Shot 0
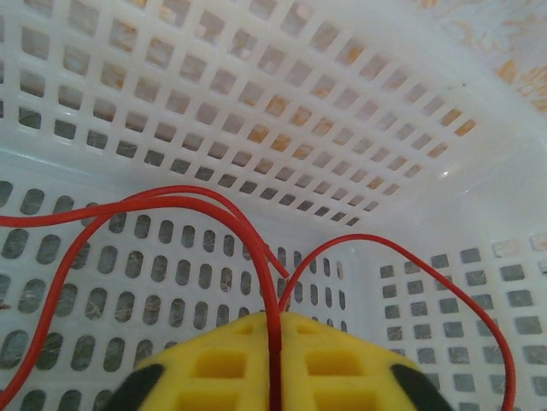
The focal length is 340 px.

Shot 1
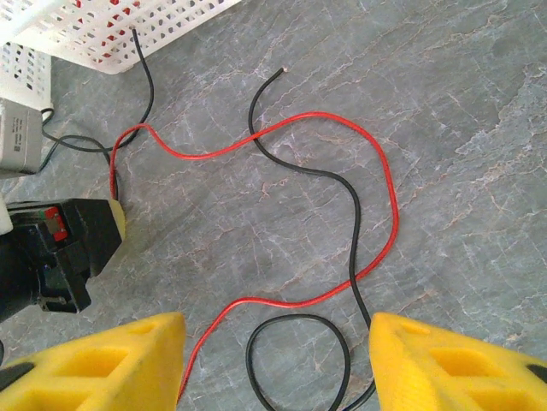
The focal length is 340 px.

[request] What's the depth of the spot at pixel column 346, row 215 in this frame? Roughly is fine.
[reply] 22 cm
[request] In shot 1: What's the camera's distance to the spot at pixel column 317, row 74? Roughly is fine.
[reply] 25 cm
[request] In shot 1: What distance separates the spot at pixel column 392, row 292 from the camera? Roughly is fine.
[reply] 20 cm
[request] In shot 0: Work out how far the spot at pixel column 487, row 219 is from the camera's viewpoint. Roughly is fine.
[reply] 15 cm
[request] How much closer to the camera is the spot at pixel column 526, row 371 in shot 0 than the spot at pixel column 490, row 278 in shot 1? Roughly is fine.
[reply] 5 cm
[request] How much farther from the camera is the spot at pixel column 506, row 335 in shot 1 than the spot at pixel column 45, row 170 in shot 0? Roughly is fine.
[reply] 5 cm
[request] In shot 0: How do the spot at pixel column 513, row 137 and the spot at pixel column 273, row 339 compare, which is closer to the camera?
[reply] The spot at pixel column 273, row 339
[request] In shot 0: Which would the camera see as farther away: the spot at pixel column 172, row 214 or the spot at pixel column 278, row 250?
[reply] The spot at pixel column 278, row 250
